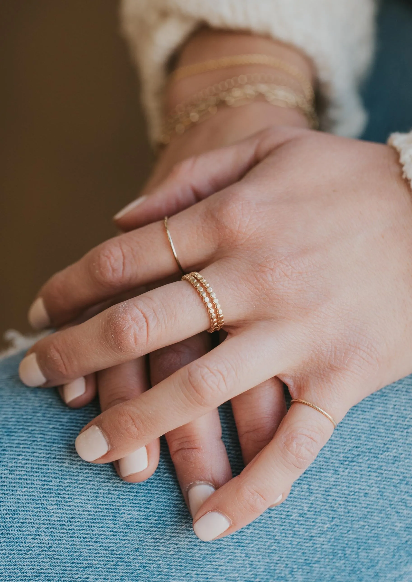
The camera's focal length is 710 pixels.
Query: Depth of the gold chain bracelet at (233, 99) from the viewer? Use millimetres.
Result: approximately 262 millimetres
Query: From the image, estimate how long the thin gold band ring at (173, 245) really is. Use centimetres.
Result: approximately 1.7 centimetres
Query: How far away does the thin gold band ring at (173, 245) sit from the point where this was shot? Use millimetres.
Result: approximately 202 millimetres
